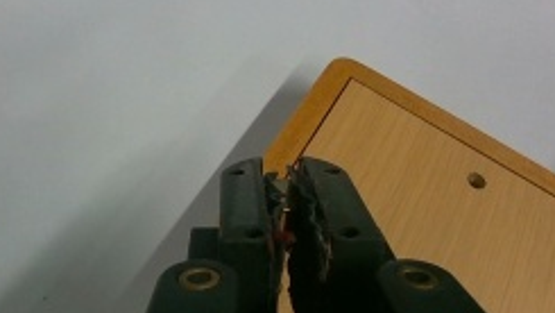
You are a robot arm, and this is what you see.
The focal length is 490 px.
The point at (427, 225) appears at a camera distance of 143 mm.
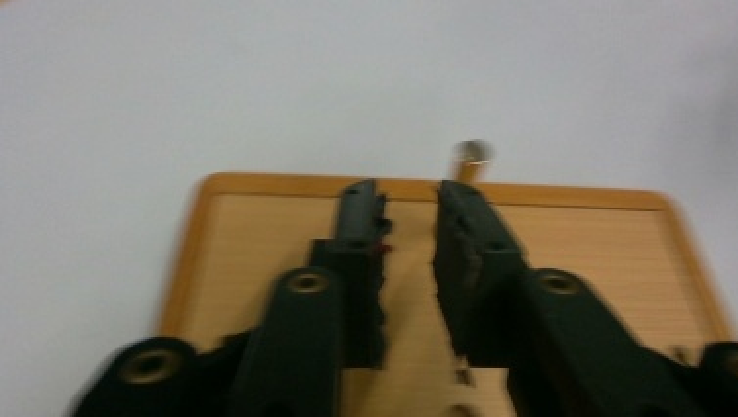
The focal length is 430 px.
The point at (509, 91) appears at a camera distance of 211 mm.
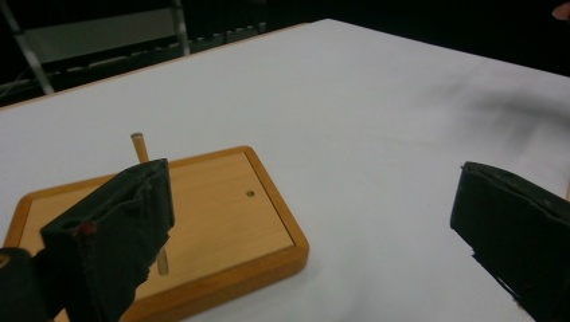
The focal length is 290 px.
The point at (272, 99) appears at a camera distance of 375 mm.
